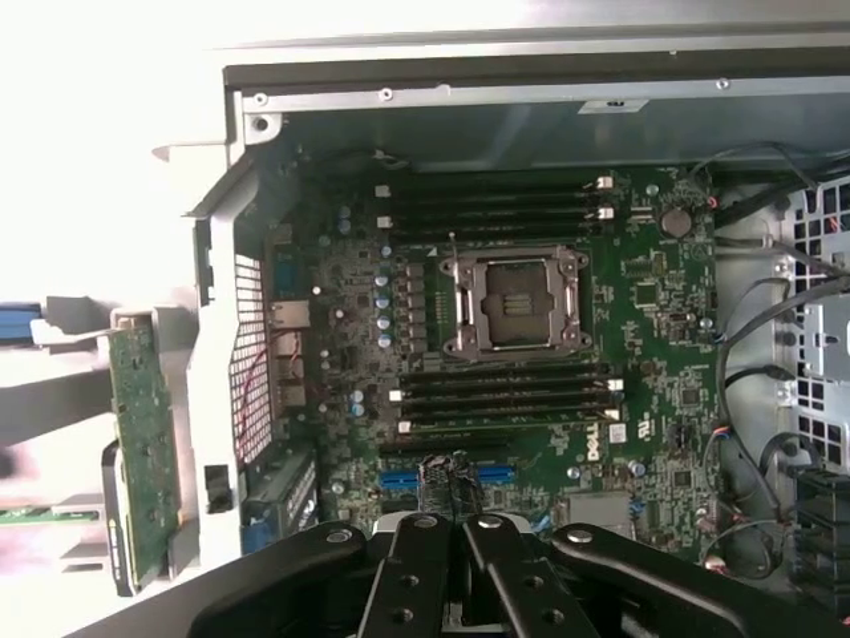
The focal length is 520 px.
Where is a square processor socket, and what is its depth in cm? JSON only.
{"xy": [514, 305], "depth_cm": 35.8}
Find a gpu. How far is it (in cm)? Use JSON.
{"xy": [142, 451], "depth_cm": 31.0}
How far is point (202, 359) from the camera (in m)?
0.210
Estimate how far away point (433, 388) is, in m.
0.357
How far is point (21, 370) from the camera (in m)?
0.364
